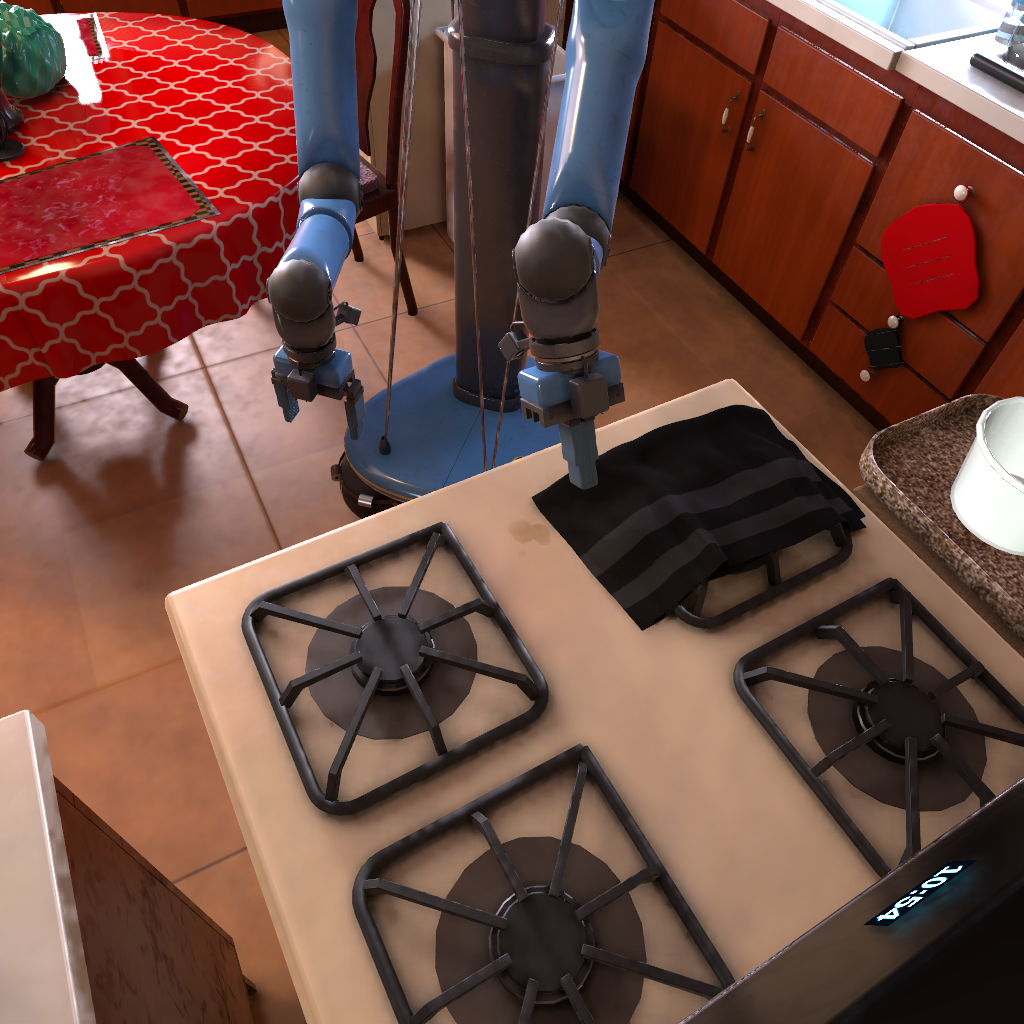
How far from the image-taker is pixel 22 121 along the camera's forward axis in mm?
1681

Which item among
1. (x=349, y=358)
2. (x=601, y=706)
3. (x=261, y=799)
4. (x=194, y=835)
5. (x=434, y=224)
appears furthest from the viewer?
(x=434, y=224)

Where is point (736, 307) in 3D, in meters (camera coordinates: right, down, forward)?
(0.747, -0.681, 2.660)

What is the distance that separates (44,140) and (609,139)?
1.305 meters

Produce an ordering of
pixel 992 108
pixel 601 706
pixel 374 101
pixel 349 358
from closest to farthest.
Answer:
pixel 601 706
pixel 349 358
pixel 992 108
pixel 374 101

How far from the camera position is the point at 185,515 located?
201.4cm

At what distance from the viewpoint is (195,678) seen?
771 mm

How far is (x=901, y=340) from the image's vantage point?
2.053 m

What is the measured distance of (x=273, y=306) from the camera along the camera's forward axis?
0.985m

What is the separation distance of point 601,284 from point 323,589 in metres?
2.110

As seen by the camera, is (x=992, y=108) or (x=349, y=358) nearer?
(x=349, y=358)

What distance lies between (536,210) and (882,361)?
3.621 ft

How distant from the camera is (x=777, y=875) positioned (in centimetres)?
68.3

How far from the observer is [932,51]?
70.26 inches

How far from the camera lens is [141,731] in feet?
5.452

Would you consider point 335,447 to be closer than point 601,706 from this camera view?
No

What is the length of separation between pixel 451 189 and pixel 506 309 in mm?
1187

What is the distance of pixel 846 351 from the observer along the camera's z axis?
7.319ft

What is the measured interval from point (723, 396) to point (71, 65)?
1.784 meters

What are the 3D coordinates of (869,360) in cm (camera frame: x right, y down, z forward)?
(96.2, -40.8, 214.9)

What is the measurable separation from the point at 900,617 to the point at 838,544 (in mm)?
113

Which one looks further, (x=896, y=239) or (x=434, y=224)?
(x=434, y=224)

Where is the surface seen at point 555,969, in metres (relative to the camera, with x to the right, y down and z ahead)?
(0.033, 0.350, 0.612)
